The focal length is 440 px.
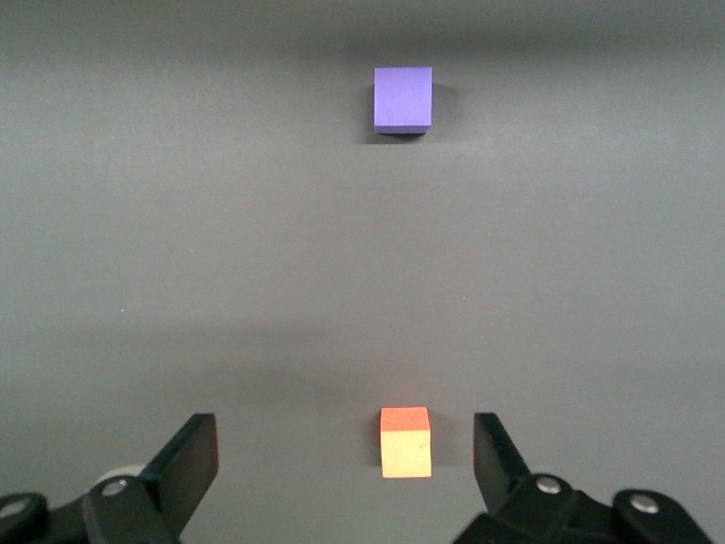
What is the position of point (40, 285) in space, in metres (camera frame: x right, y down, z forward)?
(-0.440, 0.015, 0.587)

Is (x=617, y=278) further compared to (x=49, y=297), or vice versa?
(x=49, y=297)

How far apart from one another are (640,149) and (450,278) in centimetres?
27.3

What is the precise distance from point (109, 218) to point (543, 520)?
61.6 cm

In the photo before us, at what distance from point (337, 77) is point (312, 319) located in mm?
301

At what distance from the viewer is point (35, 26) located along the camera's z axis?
0.53 meters

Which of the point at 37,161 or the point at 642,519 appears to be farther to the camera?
the point at 37,161

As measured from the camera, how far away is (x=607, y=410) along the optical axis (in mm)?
574

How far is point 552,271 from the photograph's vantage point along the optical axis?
21.60 inches

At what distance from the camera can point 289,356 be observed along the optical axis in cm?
58.5

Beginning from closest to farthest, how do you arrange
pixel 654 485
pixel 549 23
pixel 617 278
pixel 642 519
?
pixel 642 519
pixel 549 23
pixel 617 278
pixel 654 485

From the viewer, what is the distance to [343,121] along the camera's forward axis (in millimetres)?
532

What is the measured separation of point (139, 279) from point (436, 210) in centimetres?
39.9

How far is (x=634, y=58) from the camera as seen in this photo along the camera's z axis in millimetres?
503

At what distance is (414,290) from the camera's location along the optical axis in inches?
22.12

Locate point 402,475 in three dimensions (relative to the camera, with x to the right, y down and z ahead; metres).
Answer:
(0.046, 0.250, 0.541)

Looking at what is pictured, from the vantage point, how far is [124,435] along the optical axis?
2.028ft

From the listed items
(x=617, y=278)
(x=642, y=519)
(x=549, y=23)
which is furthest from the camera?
(x=617, y=278)

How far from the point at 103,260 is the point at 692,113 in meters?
0.75

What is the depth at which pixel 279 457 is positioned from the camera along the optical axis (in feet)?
2.00

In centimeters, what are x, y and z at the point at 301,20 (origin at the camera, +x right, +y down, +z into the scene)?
(-7.5, -30.0, 51.6)

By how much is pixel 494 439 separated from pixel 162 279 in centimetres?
54.5
